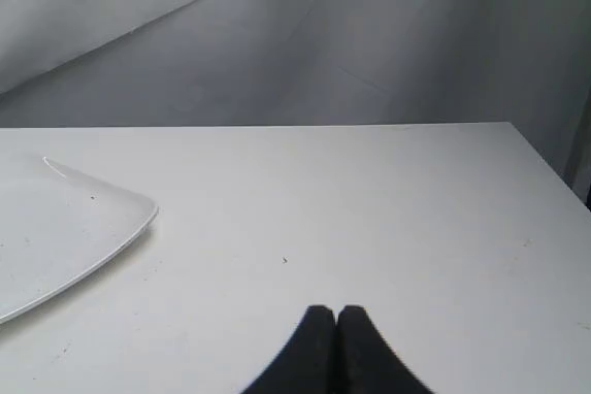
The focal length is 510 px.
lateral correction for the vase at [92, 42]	Not in this picture.
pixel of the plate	[62, 232]
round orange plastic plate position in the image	Not in frame.
